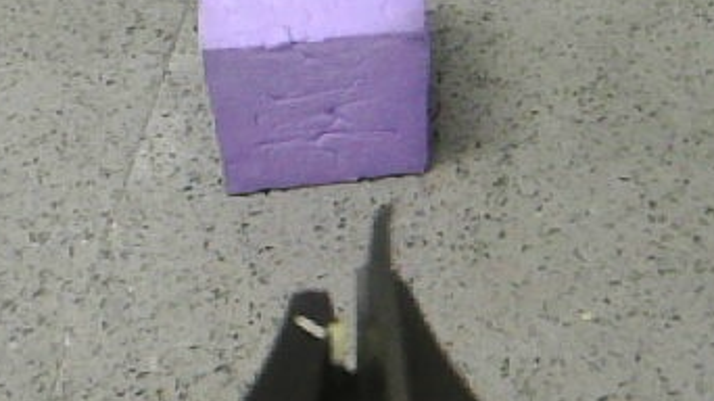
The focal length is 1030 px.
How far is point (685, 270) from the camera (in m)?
0.272
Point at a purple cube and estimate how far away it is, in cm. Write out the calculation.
Pixel: (314, 30)
Opposite edges: (204, 51), (425, 25)
Size in the image = √((425 - 204)² + (51 - 25)²) = 223 px
True size ≈ 5.6 cm
Depth = focal length · true size / size in the image = 1030 · 5.6 / 223 = 25.9 cm
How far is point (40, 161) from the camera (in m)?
0.310
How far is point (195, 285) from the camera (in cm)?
27.7
